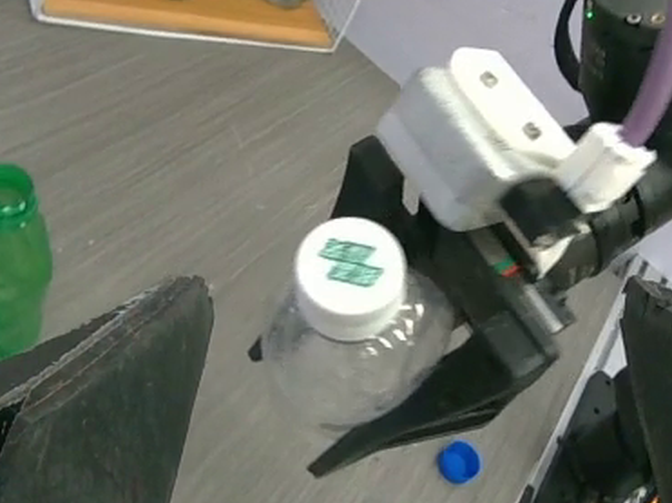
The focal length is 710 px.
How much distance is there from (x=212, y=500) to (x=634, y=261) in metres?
0.57

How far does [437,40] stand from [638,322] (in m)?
0.72

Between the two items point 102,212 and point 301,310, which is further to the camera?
point 102,212

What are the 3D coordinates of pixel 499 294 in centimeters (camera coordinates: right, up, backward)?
(5.3, -1.4, -22.5)

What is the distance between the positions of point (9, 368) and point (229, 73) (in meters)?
0.64

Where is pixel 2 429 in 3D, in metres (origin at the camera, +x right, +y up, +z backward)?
(-0.036, -0.019, -0.083)

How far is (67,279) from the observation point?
0.52 meters

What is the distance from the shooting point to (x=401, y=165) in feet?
0.65

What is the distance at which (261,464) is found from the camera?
49.6cm

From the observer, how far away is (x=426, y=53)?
823mm

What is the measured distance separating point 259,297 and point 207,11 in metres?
0.33

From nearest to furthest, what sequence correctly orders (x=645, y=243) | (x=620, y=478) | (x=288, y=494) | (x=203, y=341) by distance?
(x=203, y=341), (x=288, y=494), (x=620, y=478), (x=645, y=243)

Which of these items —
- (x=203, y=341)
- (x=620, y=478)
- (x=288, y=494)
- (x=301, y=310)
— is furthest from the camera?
(x=620, y=478)

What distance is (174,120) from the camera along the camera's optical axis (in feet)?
2.11

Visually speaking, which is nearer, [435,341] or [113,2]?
[435,341]

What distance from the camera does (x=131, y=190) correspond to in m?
0.58

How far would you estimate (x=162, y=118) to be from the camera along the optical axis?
0.64m

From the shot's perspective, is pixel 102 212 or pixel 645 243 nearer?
pixel 102 212

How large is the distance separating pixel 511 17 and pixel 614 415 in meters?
0.43

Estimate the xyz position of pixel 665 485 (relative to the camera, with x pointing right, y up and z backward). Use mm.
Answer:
(58, -41, -120)

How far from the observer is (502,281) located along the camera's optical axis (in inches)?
8.91

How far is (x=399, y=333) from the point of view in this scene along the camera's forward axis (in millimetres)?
225

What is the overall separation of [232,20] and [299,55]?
0.262ft
